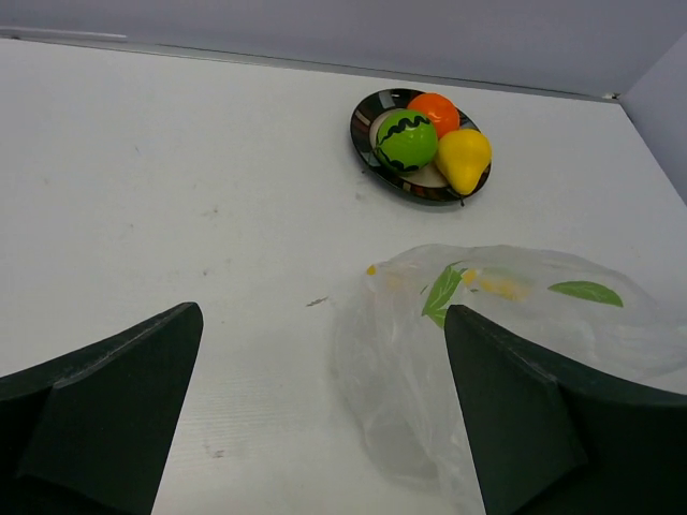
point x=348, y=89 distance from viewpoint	688 millimetres.
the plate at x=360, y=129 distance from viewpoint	601 millimetres.
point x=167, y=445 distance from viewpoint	122 millimetres.
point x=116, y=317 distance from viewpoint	427 millimetres.
